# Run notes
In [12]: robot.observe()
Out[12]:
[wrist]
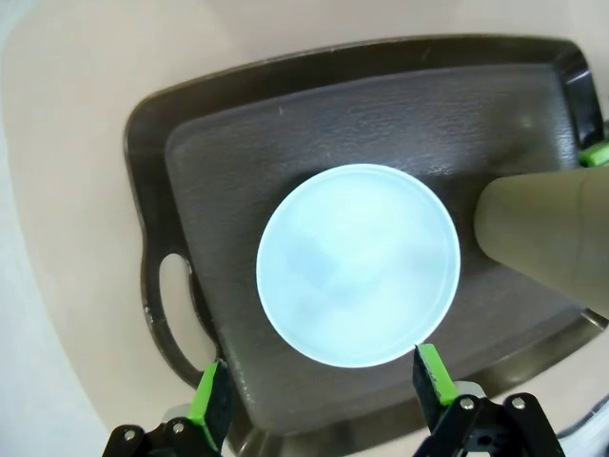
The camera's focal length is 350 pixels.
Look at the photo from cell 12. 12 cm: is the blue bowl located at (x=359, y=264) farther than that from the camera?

yes

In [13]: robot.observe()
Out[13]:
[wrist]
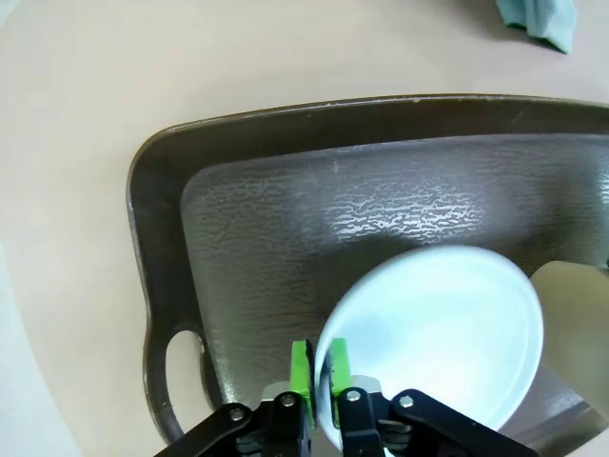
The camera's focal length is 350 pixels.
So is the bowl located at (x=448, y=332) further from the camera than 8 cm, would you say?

yes

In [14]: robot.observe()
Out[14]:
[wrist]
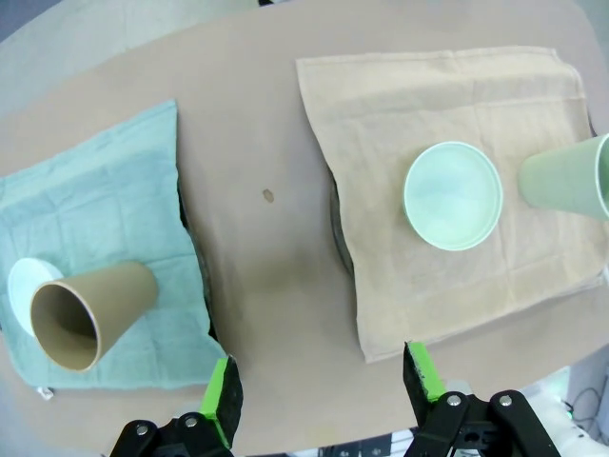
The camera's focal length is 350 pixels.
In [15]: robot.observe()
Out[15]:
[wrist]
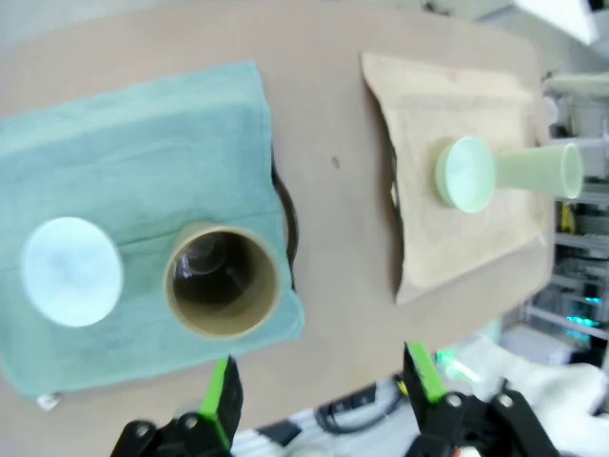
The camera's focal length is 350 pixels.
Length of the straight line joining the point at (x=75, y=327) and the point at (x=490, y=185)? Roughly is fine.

61 cm

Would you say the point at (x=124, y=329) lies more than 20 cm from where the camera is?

yes

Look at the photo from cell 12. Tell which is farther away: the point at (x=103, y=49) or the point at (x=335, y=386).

the point at (x=335, y=386)

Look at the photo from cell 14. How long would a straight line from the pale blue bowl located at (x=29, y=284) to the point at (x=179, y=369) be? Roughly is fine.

22 cm

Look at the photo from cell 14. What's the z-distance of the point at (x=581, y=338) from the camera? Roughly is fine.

38 cm

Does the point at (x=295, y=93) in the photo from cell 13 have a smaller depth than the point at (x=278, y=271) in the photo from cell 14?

yes

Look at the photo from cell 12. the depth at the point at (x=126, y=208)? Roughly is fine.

20 cm

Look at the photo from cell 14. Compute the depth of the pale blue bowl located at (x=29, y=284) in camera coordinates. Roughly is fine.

34 cm

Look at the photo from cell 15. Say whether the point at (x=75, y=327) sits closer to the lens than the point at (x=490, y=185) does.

yes

